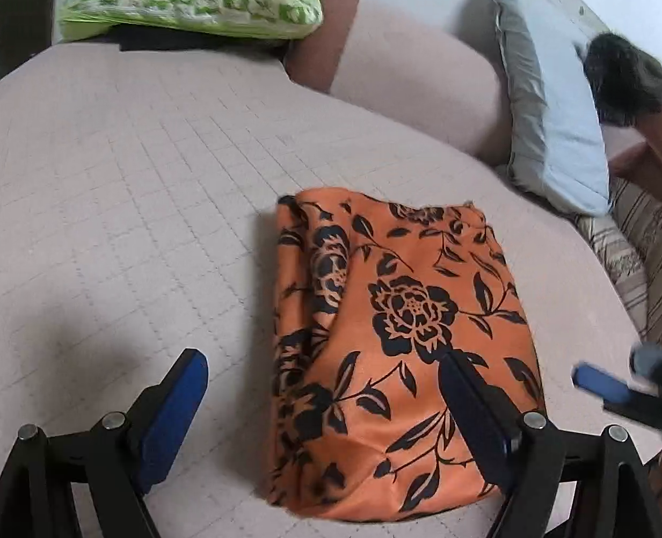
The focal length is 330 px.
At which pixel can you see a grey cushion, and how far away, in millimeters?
[546, 131], 507 millimeters

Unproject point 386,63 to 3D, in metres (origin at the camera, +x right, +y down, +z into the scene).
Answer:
(0.108, -0.391, 0.535)

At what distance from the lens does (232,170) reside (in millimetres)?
316

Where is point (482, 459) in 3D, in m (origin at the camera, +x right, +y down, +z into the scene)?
(0.041, 0.051, 0.071)

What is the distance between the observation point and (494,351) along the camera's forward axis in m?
0.208

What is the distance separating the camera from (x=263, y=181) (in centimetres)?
32.2

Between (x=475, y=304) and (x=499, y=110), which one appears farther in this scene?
(x=499, y=110)

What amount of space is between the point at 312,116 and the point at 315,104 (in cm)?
4.8

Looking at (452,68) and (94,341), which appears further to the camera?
(452,68)

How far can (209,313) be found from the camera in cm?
21.6

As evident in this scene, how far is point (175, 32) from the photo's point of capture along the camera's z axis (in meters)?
0.406

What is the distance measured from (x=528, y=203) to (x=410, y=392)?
603mm

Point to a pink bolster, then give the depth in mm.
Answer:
(406,61), 537 mm

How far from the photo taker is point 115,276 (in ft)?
0.657

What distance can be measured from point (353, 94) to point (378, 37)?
0.131m

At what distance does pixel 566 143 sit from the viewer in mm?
523

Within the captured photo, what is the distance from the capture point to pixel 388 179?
41.8 centimetres

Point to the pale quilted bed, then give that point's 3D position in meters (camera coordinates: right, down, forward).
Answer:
(106,228), at (-0.179, -0.032, 0.218)

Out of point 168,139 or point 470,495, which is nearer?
point 470,495

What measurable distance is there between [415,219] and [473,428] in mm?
220
